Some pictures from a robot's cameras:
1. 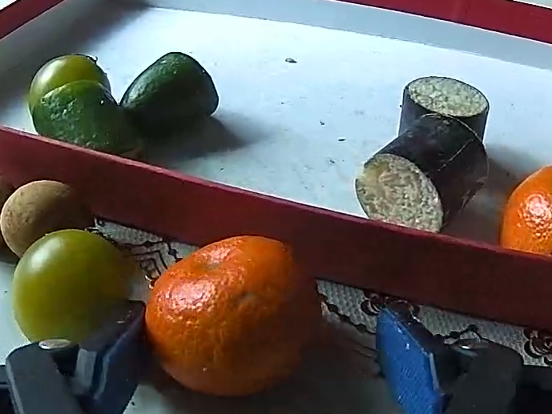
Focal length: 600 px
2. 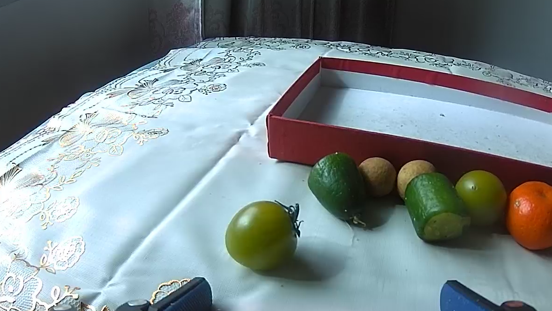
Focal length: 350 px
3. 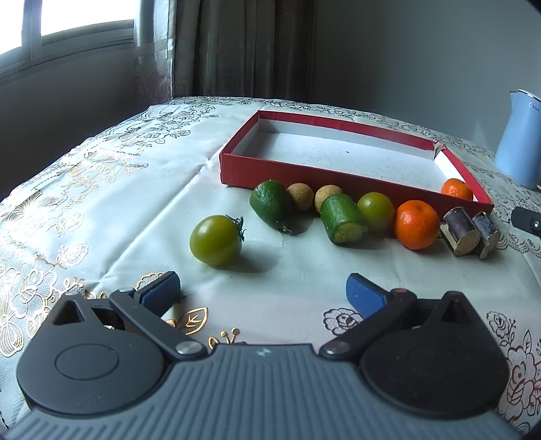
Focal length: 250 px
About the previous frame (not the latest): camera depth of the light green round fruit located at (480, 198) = 7.4 inches
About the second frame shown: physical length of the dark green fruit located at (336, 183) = 1.8 inches
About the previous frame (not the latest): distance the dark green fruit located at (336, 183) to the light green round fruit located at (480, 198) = 3.3 inches
